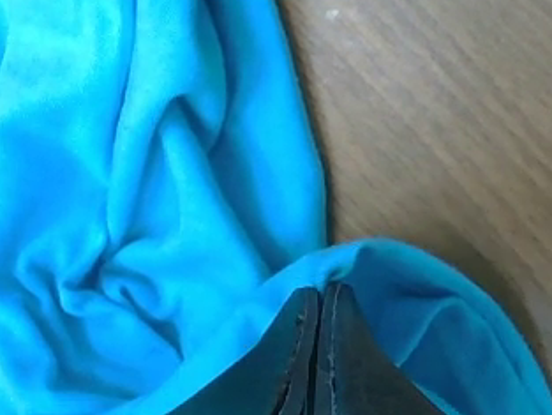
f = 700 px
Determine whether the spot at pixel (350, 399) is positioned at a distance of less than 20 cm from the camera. yes
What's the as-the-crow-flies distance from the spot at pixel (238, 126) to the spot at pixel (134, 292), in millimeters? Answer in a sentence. In the real scene, the spot at pixel (238, 126) and the spot at pixel (134, 292) are separated by 60 mm, point to point.
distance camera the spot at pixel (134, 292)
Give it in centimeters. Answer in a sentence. The camera sees the spot at pixel (134, 292) at a depth of 20.1 cm.
